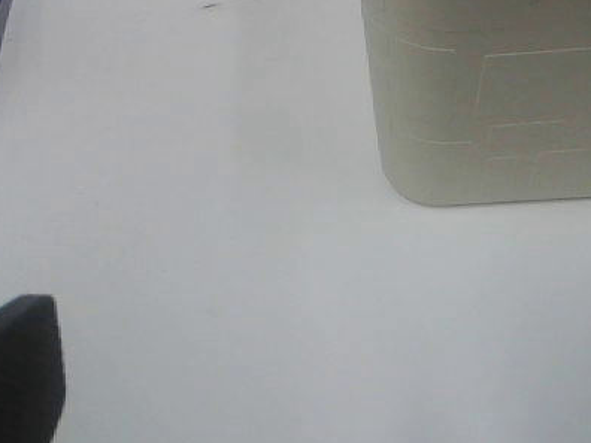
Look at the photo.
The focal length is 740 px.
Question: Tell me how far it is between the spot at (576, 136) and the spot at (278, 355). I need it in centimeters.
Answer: about 18.4 cm

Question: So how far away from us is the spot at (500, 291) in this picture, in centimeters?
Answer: about 39.1 cm

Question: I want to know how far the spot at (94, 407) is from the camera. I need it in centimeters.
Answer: about 37.8 cm

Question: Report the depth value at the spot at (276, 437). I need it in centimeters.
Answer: about 36.2 cm

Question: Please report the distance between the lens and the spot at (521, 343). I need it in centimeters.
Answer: about 37.5 cm

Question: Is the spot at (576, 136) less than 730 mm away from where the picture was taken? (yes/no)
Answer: yes

